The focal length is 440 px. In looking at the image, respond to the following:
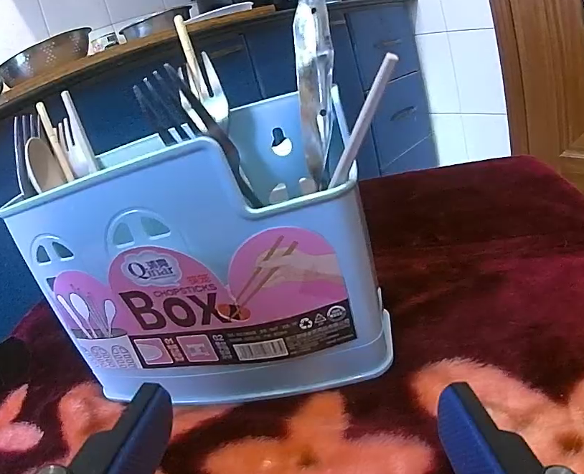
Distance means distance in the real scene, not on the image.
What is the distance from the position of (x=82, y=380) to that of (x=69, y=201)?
6.17 inches

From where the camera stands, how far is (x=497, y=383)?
0.627 ft

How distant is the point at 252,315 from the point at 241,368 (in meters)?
0.038

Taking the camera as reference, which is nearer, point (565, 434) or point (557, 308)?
point (565, 434)

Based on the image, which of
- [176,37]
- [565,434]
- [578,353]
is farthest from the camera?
[176,37]

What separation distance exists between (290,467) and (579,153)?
1.460m

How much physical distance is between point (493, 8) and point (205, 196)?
1.403 meters

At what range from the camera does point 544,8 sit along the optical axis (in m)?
1.063

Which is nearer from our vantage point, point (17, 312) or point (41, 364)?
point (41, 364)

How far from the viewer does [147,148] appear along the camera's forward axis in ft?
0.807

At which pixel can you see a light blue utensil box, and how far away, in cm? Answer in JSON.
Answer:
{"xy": [200, 293], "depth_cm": 20.4}

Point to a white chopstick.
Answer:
(365, 112)

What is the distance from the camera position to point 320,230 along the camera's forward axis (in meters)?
0.190

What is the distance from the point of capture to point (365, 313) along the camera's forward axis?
0.212 meters

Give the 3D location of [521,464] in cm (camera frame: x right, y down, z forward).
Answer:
(4.5, 4.4, 6.9)

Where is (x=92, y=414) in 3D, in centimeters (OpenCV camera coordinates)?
(-12.7, 11.0, 24.2)

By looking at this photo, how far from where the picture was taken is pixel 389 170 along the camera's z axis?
1.360 m

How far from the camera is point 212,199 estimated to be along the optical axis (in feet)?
0.600

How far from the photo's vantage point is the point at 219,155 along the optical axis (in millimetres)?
174

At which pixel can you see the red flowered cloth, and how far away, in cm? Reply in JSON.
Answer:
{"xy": [538, 307], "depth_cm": 23.0}
